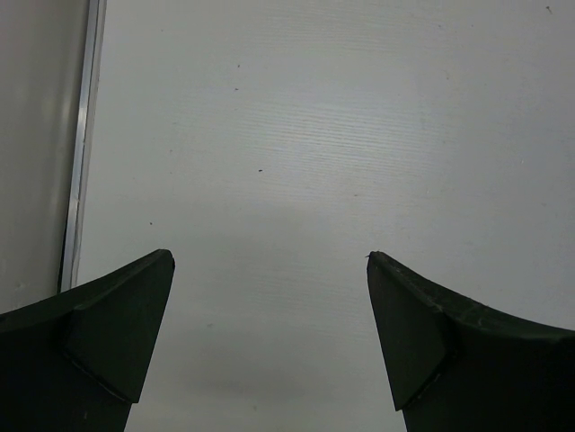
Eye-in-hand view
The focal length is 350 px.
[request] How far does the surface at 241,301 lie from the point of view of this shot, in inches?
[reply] 15.5 inches
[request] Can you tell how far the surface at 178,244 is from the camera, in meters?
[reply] 0.394 meters
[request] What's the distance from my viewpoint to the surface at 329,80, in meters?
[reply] 0.395 meters
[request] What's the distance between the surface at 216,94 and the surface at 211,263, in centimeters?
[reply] 19.0 centimeters
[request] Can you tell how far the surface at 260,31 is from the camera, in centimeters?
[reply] 39.6 centimeters
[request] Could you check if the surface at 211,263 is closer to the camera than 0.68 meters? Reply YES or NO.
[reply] YES
